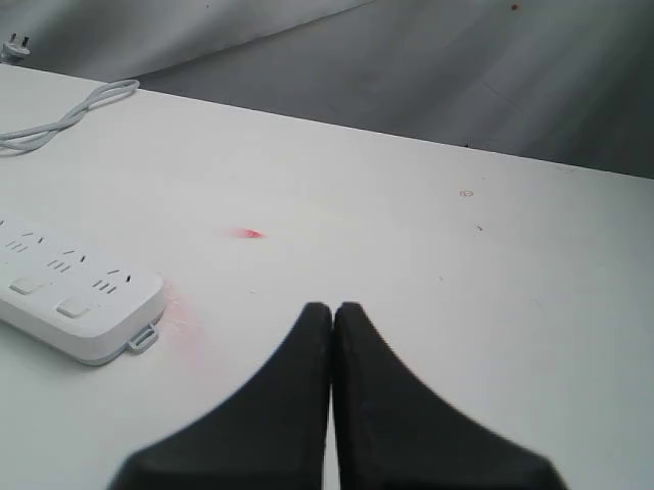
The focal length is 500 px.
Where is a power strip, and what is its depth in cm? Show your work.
Position in the image: (89, 305)
Opposite edges: (47, 344), (88, 249)
Size in pixels = √((88 - 47)² + (344 - 249)²) = 103 px
True size ≈ 7.0 cm
Depth = focal length × true size / size in pixels = 500 × 7.0 / 103 = 34.0 cm
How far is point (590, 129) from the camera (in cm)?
89.4
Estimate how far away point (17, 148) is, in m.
0.537
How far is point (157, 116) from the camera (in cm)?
65.0
